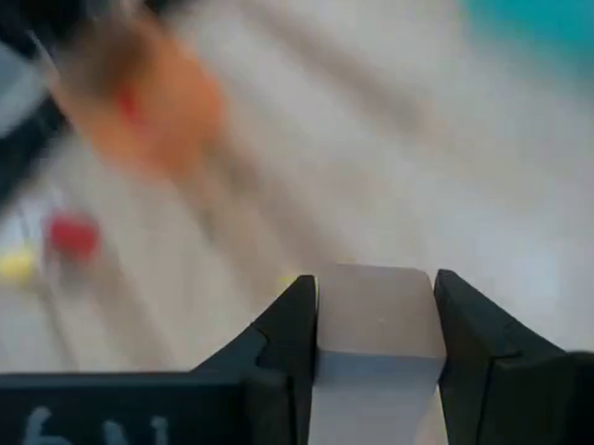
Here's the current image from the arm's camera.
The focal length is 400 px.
Question: In this picture, how far from the camera is the pale wood block at column 373, row 317? (Unit: centimeters)
Answer: ~8.5 cm

Question: In this picture, how far from the camera is pixel column 587, row 200? (Unit: centimeters)
Answer: ~23.9 cm

Question: In this picture, how far from the camera is pixel column 155, row 120? (Unit: centimeters)
Answer: ~36.0 cm

Question: In this picture, how far from the camera is pixel column 462, row 320? (Unit: centimeters)
Answer: ~7.5 cm

Question: In this picture, how far from the camera is pixel column 326, row 228? (Unit: centimeters)
Answer: ~31.8 cm

Question: In this picture, how far from the camera is pixel column 149, row 303? (Unit: centimeters)
Answer: ~37.6 cm

